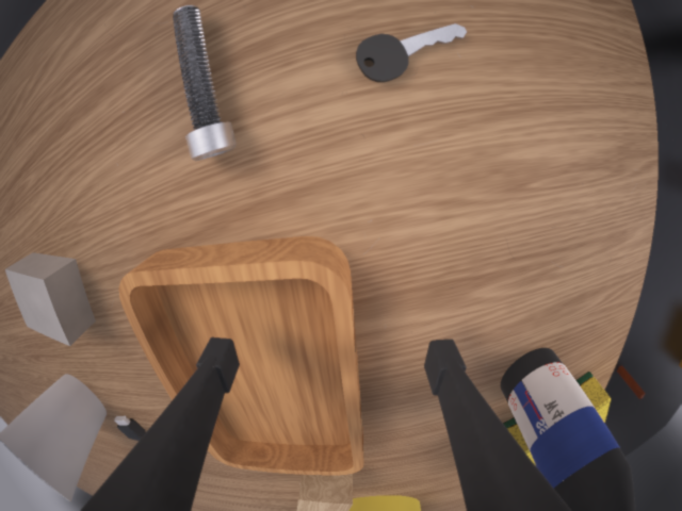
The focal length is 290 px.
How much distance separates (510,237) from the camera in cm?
12.1

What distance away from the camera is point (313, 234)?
12.3cm

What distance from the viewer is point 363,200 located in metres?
0.116

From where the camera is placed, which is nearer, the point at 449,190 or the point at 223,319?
the point at 449,190

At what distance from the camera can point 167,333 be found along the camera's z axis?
137 mm

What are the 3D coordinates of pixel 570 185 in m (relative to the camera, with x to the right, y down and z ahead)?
(0.112, -0.034, 0.109)

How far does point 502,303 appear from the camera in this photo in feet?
0.442

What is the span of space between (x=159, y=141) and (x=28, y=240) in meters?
0.159

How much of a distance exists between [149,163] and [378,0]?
12.2cm

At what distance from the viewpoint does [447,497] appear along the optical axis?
0.244 meters

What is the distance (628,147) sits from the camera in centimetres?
9.7

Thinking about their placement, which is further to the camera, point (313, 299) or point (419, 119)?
point (313, 299)

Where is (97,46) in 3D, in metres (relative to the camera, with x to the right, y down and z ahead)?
(-0.125, -0.108, 0.084)

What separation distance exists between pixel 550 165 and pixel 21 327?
17.90 inches

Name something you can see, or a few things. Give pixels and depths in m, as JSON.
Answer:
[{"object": "plug", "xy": [130, 428], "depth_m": 0.186}, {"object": "bolt", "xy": [199, 88], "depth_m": 0.086}, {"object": "cup", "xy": [72, 422], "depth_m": 0.149}, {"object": "block", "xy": [325, 493], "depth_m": 0.167}, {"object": "key", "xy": [399, 52], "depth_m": 0.089}, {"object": "tray", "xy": [272, 344], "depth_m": 0.143}]

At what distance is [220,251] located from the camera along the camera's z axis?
0.378ft

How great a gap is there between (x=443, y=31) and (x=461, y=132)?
0.043m
